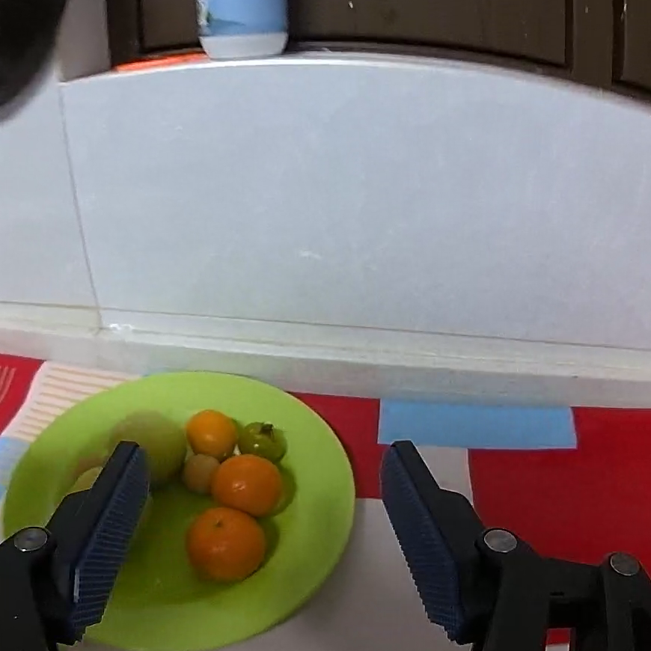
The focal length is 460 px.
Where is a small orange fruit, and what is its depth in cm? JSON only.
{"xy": [209, 432], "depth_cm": 28.7}
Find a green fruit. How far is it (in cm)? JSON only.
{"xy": [259, 438], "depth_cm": 28.5}
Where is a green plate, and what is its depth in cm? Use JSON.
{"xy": [159, 611], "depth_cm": 20.1}
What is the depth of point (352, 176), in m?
0.28
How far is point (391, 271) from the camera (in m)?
0.30
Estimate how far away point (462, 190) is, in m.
0.27
